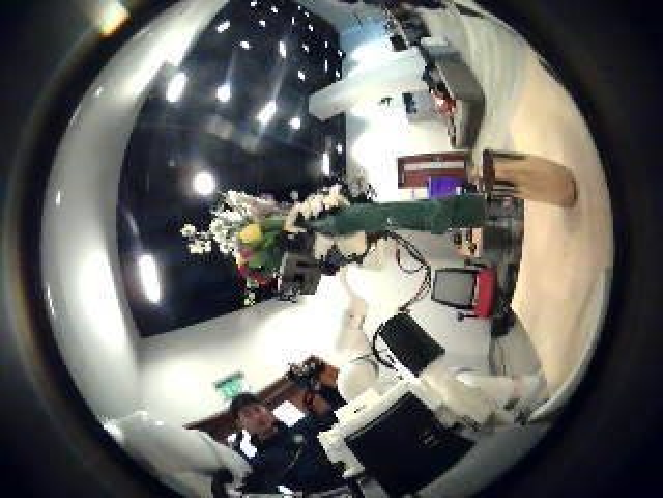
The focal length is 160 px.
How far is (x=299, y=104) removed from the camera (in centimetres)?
301.2

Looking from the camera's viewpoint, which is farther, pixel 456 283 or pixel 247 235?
pixel 456 283

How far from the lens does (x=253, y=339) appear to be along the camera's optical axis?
189.7 cm

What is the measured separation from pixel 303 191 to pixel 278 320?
2822 mm

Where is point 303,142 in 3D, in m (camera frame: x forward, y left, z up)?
(3.349, 0.558, 2.494)

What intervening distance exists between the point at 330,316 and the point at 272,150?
335.3 centimetres

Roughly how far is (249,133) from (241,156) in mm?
513

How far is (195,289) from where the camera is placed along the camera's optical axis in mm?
2090

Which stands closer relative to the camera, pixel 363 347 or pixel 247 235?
pixel 247 235

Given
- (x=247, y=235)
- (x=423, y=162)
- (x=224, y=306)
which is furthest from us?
(x=423, y=162)

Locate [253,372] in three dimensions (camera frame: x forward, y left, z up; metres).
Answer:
(1.320, 0.802, -1.399)

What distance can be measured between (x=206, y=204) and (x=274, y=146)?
1803 mm

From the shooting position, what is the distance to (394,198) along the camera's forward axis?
3.661 m

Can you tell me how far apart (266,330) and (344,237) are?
8.128 ft

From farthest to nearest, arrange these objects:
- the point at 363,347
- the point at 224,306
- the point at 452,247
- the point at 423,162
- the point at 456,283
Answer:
1. the point at 423,162
2. the point at 224,306
3. the point at 452,247
4. the point at 456,283
5. the point at 363,347

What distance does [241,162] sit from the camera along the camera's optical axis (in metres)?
2.415

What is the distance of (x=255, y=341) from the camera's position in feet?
6.092

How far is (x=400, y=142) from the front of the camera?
331.4 centimetres

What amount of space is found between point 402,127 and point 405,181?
1494 millimetres

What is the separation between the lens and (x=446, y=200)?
0.451ft

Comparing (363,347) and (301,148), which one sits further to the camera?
(301,148)

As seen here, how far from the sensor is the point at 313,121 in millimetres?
3448

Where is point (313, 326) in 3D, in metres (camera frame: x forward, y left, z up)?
(2.235, 0.195, -1.245)
